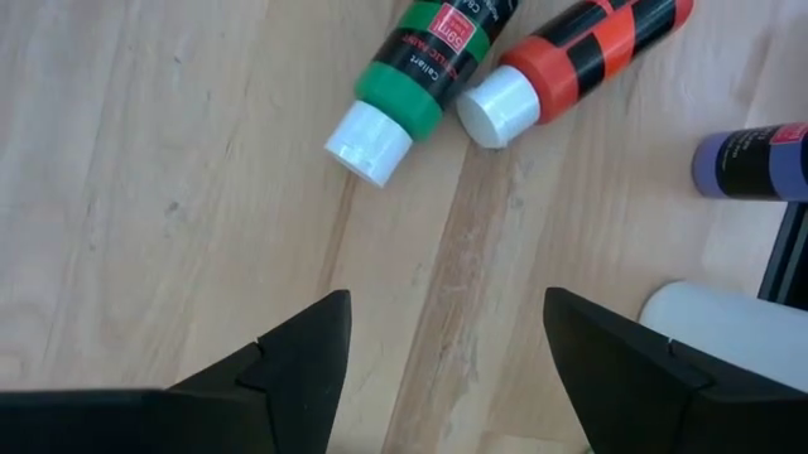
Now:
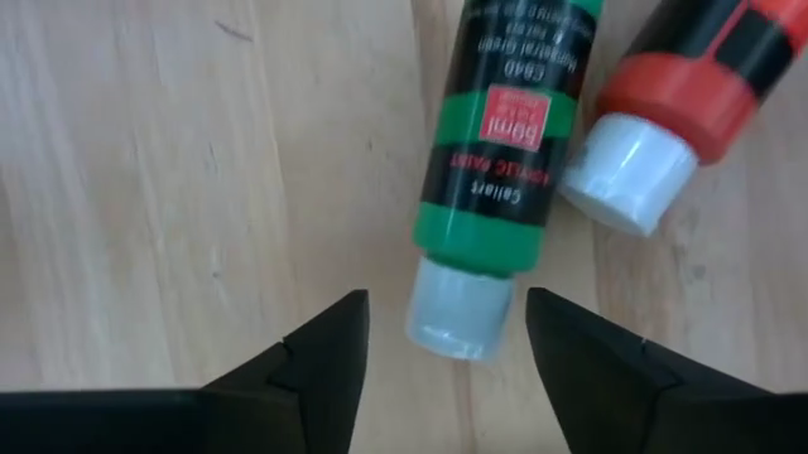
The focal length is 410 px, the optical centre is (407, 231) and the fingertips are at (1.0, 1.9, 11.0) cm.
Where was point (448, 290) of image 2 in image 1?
[371, 121]
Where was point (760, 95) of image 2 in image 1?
[581, 93]
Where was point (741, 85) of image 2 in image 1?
[575, 80]
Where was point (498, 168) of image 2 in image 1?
[431, 52]
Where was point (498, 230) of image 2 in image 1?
[416, 93]
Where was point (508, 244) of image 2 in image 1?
[419, 107]
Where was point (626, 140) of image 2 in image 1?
[509, 81]
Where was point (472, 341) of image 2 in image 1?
[376, 160]
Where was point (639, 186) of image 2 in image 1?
[505, 110]
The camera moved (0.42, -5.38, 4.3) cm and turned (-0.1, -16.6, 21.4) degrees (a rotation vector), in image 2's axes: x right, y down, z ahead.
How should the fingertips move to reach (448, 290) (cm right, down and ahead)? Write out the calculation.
In image 1: (371, 121)
Lens distortion: small
Without the rotation = (371, 121) rotated by (0.1, 16.6, -21.4) degrees = (450, 119)
Shift in y = 119 − 290 = -171 px
Pixels from centre = 119 − 231 = -112 px
Depth = (focal length × move down − pixels from centre × move ahead) / shift = (410 × (-5.38) − (-112) × 4.3) / (-171) = (-2205.8 − (-481.6)) / (-171) = -1724.2 / (-171) = 10.1 cm
Right of the camera = (x − centre x) × depth / focal length = (448 − 407) × 10.1 / 410 = 1.0 cm
Down from the camera = (y − centre y) × depth / focal length = (290 − 231) × 10.1 / 410 = 1.5 cm
From the fingertips = (right, down, depth) − fingertips = (1.0, 1.5, 10.1) − (1.0, 1.9, 11.0) = (0.0, -0.4, -0.9) cm
Between the fingers? yes
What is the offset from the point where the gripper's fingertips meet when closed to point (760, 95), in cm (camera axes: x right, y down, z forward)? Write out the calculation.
In image 1: (581, 93)
Lens distortion: small
Without the rotation = (581, 93) rotated by (0.1, 16.6, -21.4) degrees = (663, -18)
Shift in y = -18 − 95 = -113 px
Pixels from centre = -18 − 231 = -249 px
Depth = (focal length × move down − pixels from centre × move ahead) / shift = (410 × (-5.38) − (-249) × 4.3) / (-113) = (-2205.8 − (-1070.7)) / (-113) = -1135.1 / (-113) = 10.0 cm
Right of the camera = (x − centre x) × depth / focal length = (760 − 407) × 10.0 / 410 = 8.6 cm
Down from the camera = (y − centre y) × depth / focal length = (95 − 231) × 10.0 / 410 = -3.3 cm
From the fingertips = (right, down, depth) − fingertips = (8.6, -3.3, 10.0) − (1.0, 1.9, 11.0) = (7.6, -5.2, -1.0) cm
Between the fingers? no
